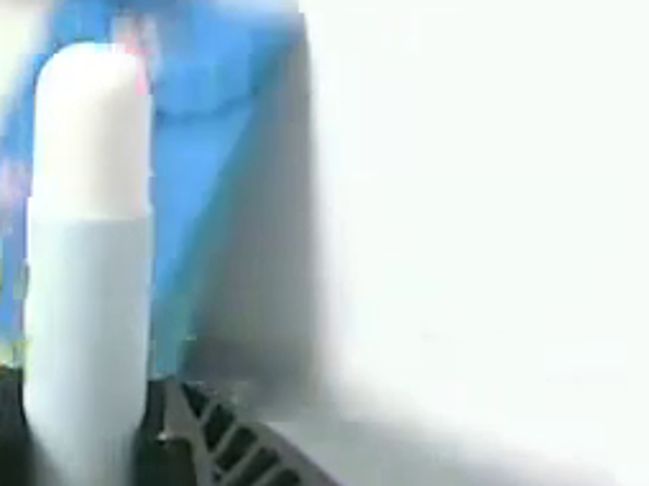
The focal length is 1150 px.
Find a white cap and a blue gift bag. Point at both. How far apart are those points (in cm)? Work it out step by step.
White cap: at (93, 106), depth ≈ 11.5 cm
Blue gift bag: at (213, 49), depth ≈ 66.2 cm
Gap across the image ≈ 7.6 cm
Depth gap = 66.2 - 11.5 = 54.7 cm
Total distance = √(gap across the image² + depth gap²) = √(7.6² + 54.7²) = 55.2 cm
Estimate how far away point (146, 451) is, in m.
0.122
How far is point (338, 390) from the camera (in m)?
0.671
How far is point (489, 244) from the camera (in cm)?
57.5
